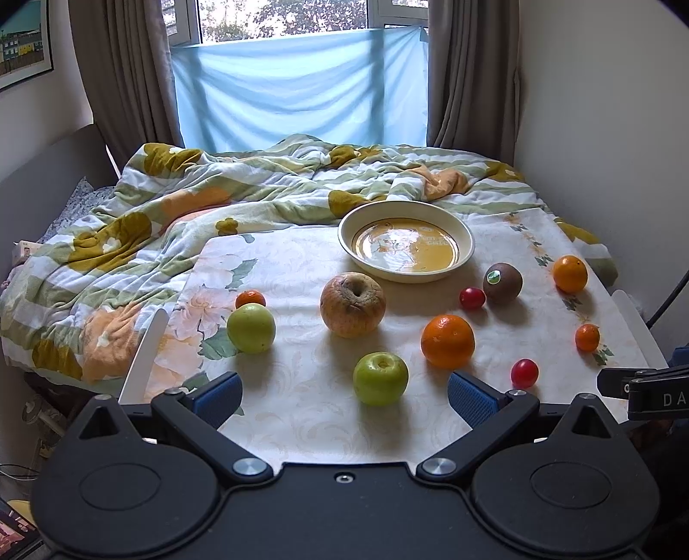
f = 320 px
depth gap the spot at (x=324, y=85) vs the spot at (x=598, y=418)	1247 millimetres
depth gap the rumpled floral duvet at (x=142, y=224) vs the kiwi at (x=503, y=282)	504 millimetres
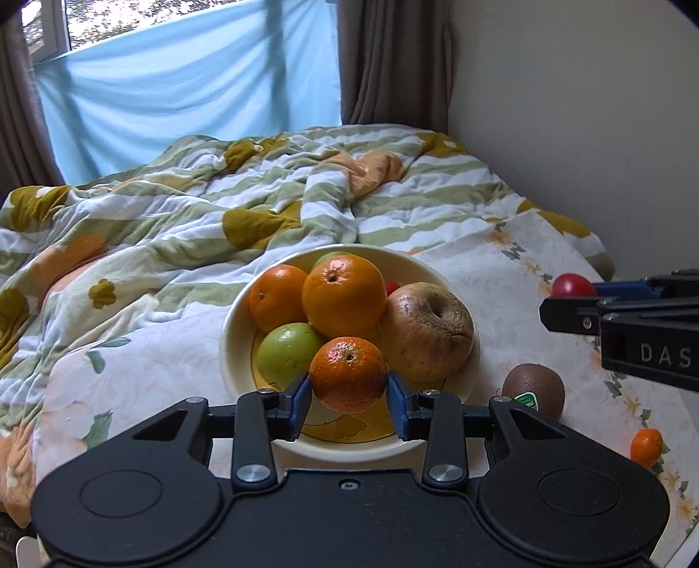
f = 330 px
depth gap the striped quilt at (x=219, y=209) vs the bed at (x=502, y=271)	305 millimetres
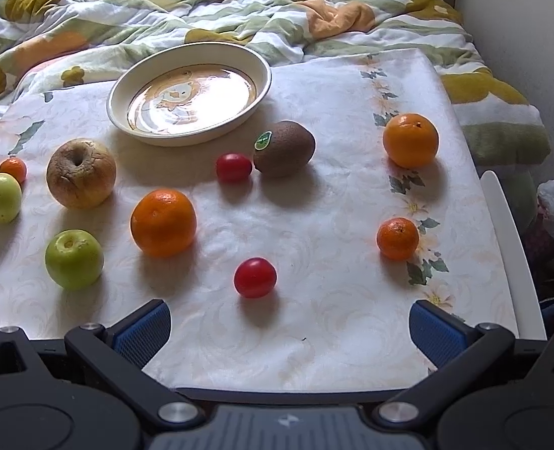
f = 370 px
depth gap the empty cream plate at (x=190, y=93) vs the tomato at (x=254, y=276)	157 millimetres
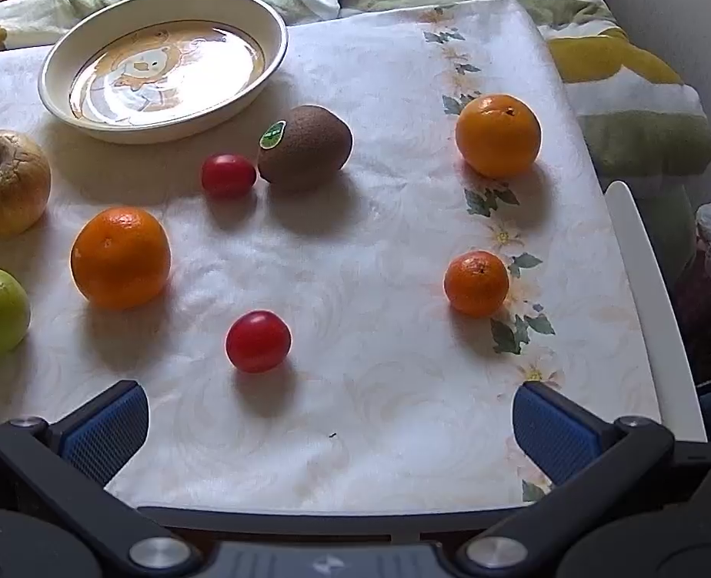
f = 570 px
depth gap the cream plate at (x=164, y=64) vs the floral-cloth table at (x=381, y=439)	147 millimetres
